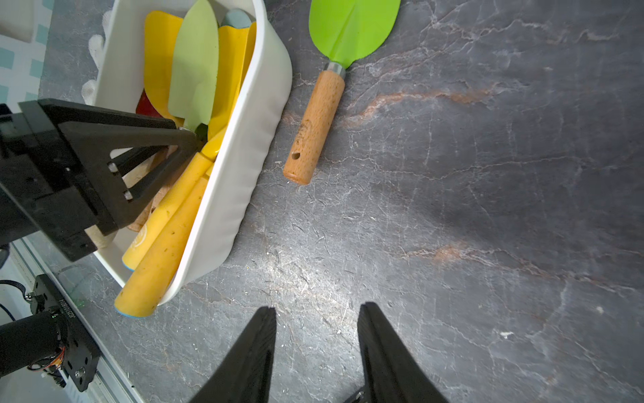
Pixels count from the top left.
Query: camera to the spot at (286, 124) longer than camera to the spot at (93, 141)? Return a boolean.
Result: true
Query: Along the camera's optical axis, how much farther is the spot at (257, 264) than the spot at (436, 241)?
Result: around 6.0 cm
Query: What depth does the camera see the spot at (269, 330) at?
Result: around 9.0 cm
